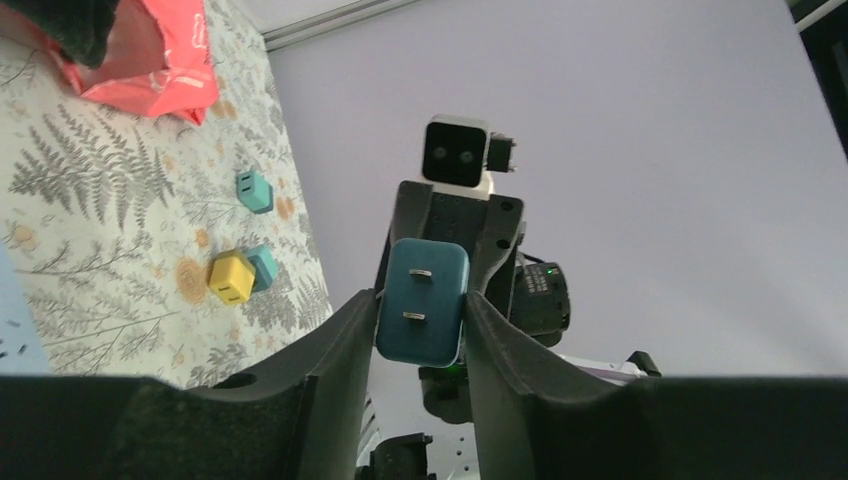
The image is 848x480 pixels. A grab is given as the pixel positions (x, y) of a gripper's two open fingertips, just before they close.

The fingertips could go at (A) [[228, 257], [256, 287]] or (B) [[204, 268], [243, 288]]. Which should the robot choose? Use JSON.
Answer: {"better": "B", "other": "finger_hits_object"}

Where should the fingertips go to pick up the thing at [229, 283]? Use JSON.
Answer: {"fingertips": [[218, 310], [229, 245]]}

